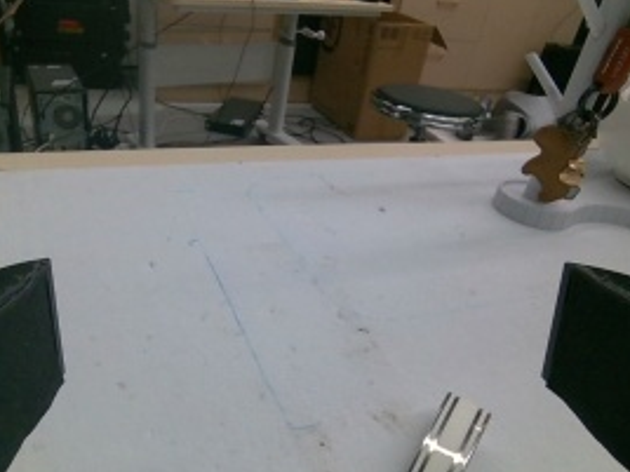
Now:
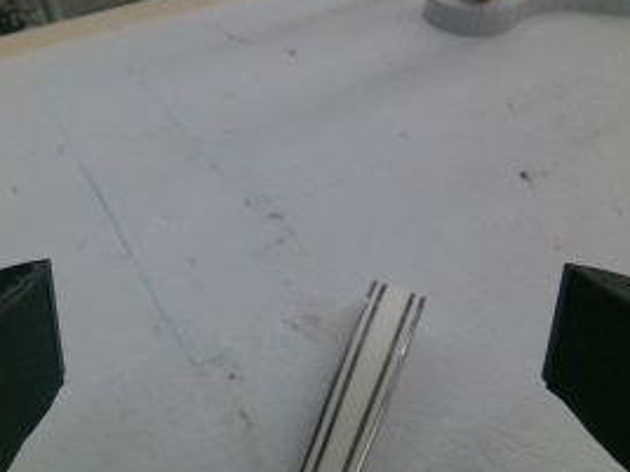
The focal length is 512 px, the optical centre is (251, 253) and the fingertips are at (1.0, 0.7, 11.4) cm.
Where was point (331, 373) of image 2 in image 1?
[406, 461]
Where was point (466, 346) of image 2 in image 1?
[521, 467]
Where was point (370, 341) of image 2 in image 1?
[443, 439]
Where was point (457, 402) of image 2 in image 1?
out of view
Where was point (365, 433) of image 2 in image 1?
out of view
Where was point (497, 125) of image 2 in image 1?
[552, 300]
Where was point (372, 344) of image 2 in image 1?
[445, 442]
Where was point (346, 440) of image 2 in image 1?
out of view
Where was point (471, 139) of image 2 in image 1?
[529, 306]
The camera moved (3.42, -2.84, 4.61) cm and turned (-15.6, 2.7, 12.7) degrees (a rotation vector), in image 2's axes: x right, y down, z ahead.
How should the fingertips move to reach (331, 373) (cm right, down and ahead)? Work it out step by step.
Same point in image 1: (406, 461)
Lens distortion: small
With the camera's turn undone = (406, 461) rotated by (15.6, -2.7, -12.7) degrees = (396, 278)
Shift in y = 278 - 373 = -95 px
Pixels from centre = 278 - 253 = 25 px
Depth = (focal length * move down - pixels from centre * move ahead) / shift = (512 * (-2.84) - 25 * 4.61) / (-95) = (-1454.08 - 115.25) / (-95) = -1569.33 / (-95) = 16.5 cm
Right of the camera = (x - centre x) * depth / focal length = (331 - 251) * 16.5 / 512 = 2.6 cm
Down from the camera = (y - centre y) * depth / focal length = (373 - 253) * 16.5 / 512 = 3.9 cm
Offset = (right, down, depth) - fingertips = (2.6, 3.9, 16.5) - (1.0, 0.7, 11.4) = (1.6, 3.2, 5.1) cm
Would the fingertips close on that exact spot? no
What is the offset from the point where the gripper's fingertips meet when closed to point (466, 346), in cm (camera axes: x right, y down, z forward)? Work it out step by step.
Same point in image 1: (521, 467)
Lens distortion: small
With the camera's turn undone = (521, 467) rotated by (15.6, -2.7, -12.7) degrees = (499, 259)
Shift in y = 259 - 346 = -87 px
Pixels from centre = 259 - 253 = 6 px
Depth = (focal length * move down - pixels from centre * move ahead) / shift = (512 * (-2.84) - 6 * 4.61) / (-87) = (-1454.08 - 27.66) / (-87) = -1481.74 / (-87) = 17.0 cm
Right of the camera = (x - centre x) * depth / focal length = (466 - 251) * 17.0 / 512 = 7.1 cm
Down from the camera = (y - centre y) * depth / focal length = (346 - 253) * 17.0 / 512 = 3.1 cm
Offset = (right, down, depth) - fingertips = (7.1, 3.1, 17.0) - (1.0, 0.7, 11.4) = (6.1, 2.4, 5.6) cm
Would the fingertips close on that exact spot? no
